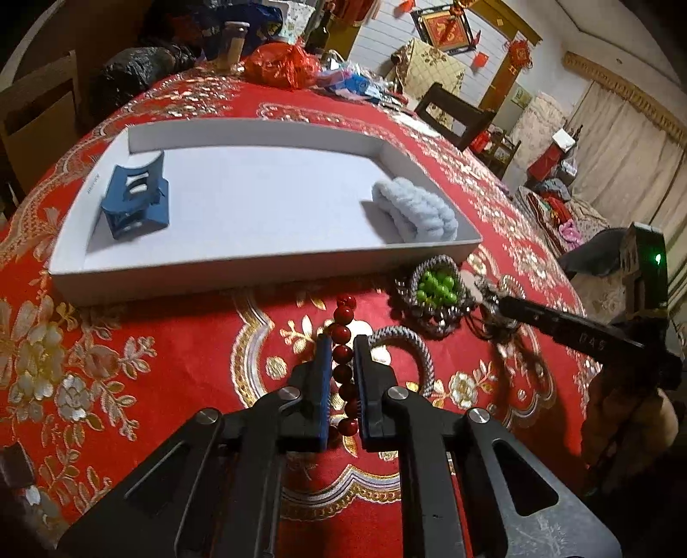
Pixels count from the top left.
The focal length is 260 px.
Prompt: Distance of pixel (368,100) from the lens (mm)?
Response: 700 mm

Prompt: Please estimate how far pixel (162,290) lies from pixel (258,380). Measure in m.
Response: 0.074 m

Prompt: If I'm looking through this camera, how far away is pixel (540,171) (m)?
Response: 2.423 m

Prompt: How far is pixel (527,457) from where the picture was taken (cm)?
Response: 4.4 cm

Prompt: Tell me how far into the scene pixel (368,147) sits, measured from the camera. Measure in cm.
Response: 33.6 cm

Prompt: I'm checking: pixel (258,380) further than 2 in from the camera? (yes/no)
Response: yes

